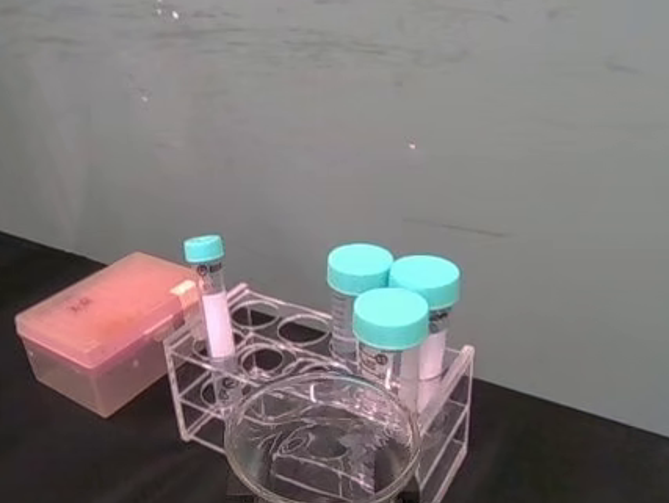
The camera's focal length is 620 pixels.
the spot at pixel <629, 170> depth value:
0.591 m
depth to the spot at pixel <567, 478>:
0.348 m
the spot at pixel <509, 329> distance from lens:
0.724 m
the spot at pixel <122, 400> range from camera:
0.402 m
sensor-to-spot at pixel <417, 141> distance:
0.679 m
distance from camera to the spot at pixel <240, 2>:
0.709 m
